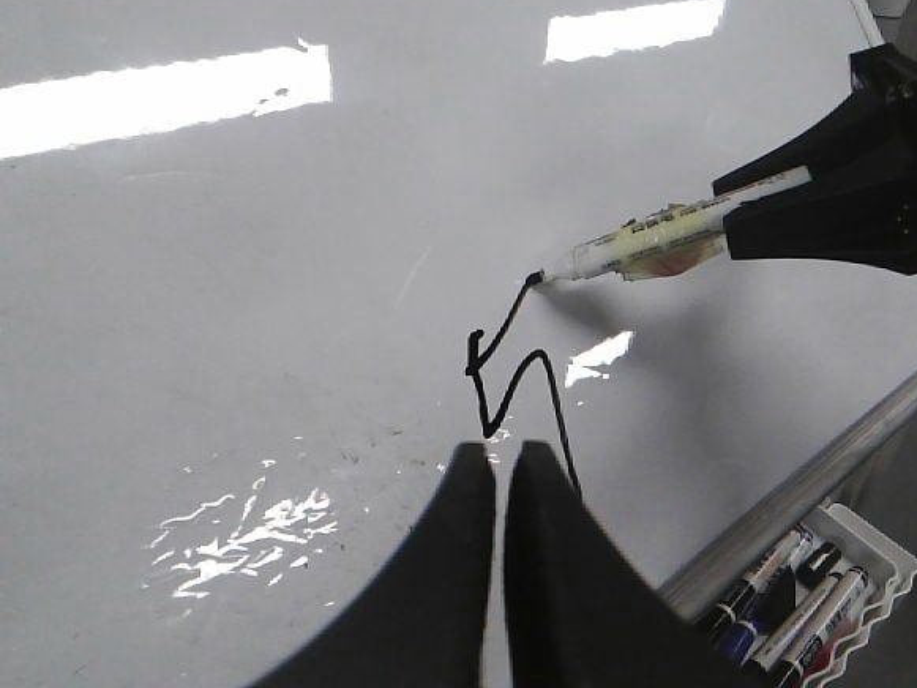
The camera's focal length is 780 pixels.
Input: If the marker at x=668, y=242 switched sides relative to the gripper, would it end up on the camera's right?
A. yes B. no
Output: B.
Input: If the camera had to face away from the marker at x=668, y=242, which way would it rotate, left or right?
A. left B. right
Output: A.
Input: To move the whiteboard at x=247, y=292 closer to the middle of the picture, which way would it have to go, right or left?
A. left B. right
Output: B.
Input: Which side should I shove the whiteboard at x=247, y=292 from, right or left, so it slides out of the frame across the more distant side edge?
A. right B. left
Output: B.
